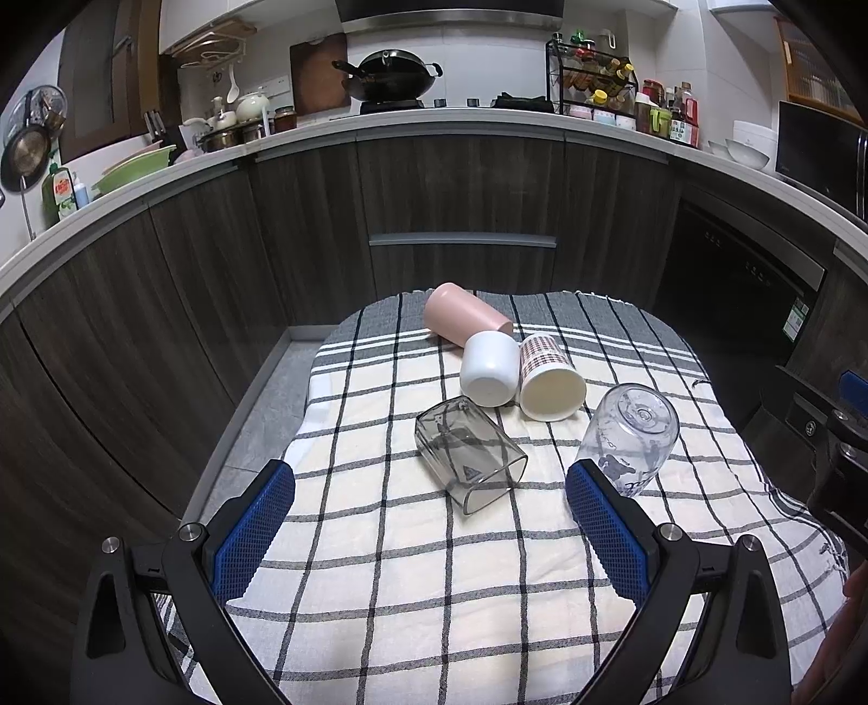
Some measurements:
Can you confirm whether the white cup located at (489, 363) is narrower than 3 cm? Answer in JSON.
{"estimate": false}
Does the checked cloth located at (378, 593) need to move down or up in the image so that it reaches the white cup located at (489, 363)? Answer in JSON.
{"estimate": "up"}
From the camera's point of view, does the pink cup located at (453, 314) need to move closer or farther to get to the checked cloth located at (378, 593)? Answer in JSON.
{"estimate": "closer"}
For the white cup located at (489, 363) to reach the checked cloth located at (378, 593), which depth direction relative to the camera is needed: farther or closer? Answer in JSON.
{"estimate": "closer"}
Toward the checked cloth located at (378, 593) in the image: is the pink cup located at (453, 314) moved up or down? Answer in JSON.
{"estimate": "down"}
